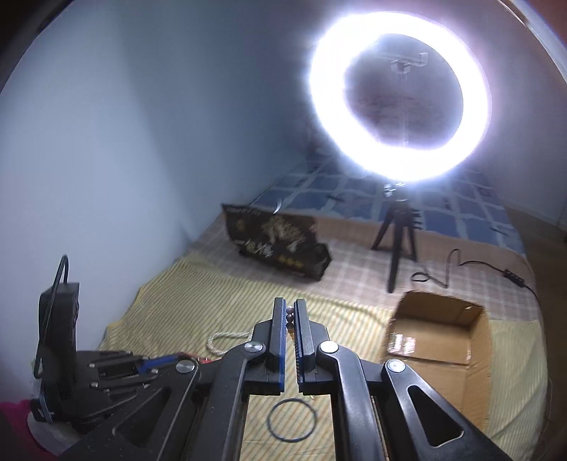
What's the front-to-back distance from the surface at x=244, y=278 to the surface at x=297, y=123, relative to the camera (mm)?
524

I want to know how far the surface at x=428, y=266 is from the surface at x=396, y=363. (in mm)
447

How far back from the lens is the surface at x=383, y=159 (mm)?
295

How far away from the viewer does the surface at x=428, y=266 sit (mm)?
409

